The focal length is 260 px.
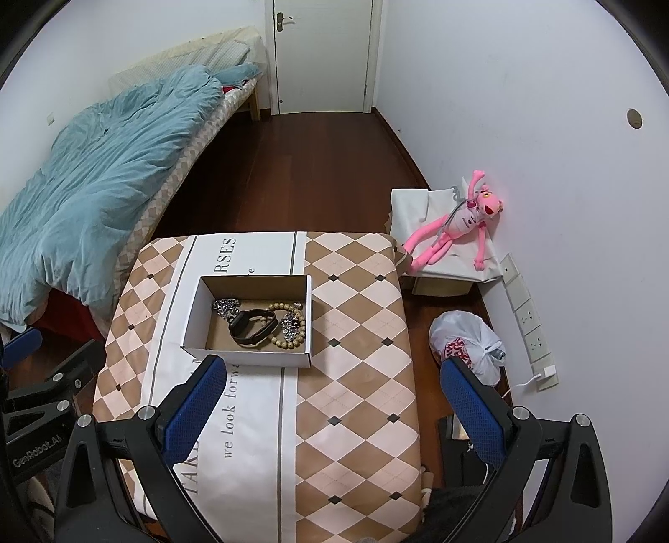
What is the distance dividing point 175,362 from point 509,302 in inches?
35.44

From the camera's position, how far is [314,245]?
49.3cm

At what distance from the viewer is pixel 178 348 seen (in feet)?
1.20

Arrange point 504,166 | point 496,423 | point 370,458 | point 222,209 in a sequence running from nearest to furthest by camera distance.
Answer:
point 496,423 < point 370,458 < point 504,166 < point 222,209

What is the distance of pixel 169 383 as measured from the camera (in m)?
0.33

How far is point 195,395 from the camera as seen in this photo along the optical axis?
3.08 inches

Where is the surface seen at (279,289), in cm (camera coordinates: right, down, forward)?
(-8.3, 0.9, 39.8)

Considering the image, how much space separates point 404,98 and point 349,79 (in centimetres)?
78.5

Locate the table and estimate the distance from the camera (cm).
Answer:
[359, 334], 39.6 cm

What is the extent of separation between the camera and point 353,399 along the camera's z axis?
1.115 ft

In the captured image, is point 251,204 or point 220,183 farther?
point 220,183

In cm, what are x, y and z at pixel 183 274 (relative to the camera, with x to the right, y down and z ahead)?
(-29.3, -1.8, 44.8)

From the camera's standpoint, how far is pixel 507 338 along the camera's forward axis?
2.304 feet

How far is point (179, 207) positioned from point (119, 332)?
1098 mm

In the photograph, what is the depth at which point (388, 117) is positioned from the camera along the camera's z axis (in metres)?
1.69

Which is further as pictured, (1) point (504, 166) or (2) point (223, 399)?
(1) point (504, 166)

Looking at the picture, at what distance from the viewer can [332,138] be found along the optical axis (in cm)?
166.8

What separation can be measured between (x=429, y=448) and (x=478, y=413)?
0.78 metres
